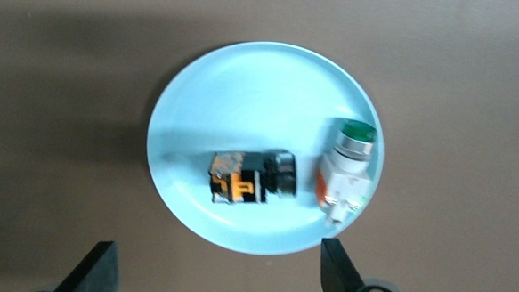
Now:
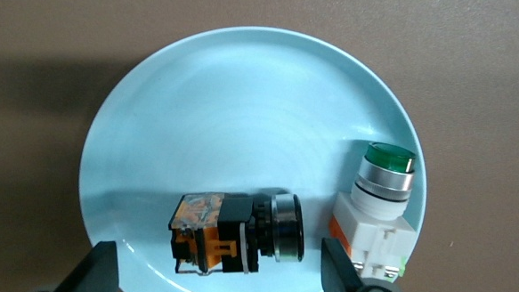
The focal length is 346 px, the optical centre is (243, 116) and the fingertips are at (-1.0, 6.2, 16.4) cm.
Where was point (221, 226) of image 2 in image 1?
[243, 173]
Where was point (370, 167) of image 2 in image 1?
[344, 138]
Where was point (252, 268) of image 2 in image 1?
[263, 200]
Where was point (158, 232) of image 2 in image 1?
[197, 176]
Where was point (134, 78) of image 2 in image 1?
[185, 73]
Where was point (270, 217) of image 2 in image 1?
[275, 169]
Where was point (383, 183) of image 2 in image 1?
[352, 149]
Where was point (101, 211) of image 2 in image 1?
[159, 162]
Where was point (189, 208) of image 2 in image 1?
[221, 161]
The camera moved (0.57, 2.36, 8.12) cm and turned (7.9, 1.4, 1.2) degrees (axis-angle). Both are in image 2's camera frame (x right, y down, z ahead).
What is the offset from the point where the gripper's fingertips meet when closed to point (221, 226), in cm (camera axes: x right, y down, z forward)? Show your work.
Same point in image 1: (243, 173)
Lens distortion: small
With the camera's turn undone = (243, 173) rotated by (-7.9, -1.4, -1.2) degrees = (236, 224)
Parallax in x = 236 − 221 = 15 px
Pixels from centre = 236 − 243 = -7 px
Depth = (focal length × move right − pixels from centre × move ahead) / parallax = (346 × 0.57 − (-7) × 8.12) / 15 = (197.22 − (-56.84)) / 15 = 254.06 / 15 = 16.9 cm
Right of the camera = (x − centre x) × depth / focal length = (221 − 243) × 16.9 / 346 = -1.1 cm
Down from the camera = (y − centre y) × depth / focal length = (226 − 116) × 16.9 / 346 = 5.4 cm
From the fingertips = (right, down, depth) − fingertips = (-1.1, 5.4, 16.9) − (-1.0, 6.2, 16.4) = (-0.1, -0.8, 0.5) cm
Is that point where the fingertips would close? maybe
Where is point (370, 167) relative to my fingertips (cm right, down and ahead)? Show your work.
Same point in image 1: (344, 138)
Lens distortion: small
With the camera's turn undone = (344, 138) rotated by (-7.9, -1.4, -1.2) degrees = (338, 184)
Parallax in x = 338 − 370 = -32 px
Pixels from centre = 338 − 243 = 95 px
Depth = (focal length × move right − pixels from centre × move ahead) / parallax = (346 × 0.57 − 95 × 8.12) / (-32) = (197.22 − 771.4) / (-32) = -574.18 / (-32) = 17.9 cm
Right of the camera = (x − centre x) × depth / focal length = (370 − 243) × 17.9 / 346 = 6.6 cm
Down from the camera = (y − centre y) × depth / focal length = (167 − 116) × 17.9 / 346 = 2.6 cm
From the fingertips = (right, down, depth) − fingertips = (6.6, 2.6, 17.9) − (-1.0, 6.2, 16.4) = (7.6, -3.6, 1.5) cm
Is that point where the fingertips would close? no
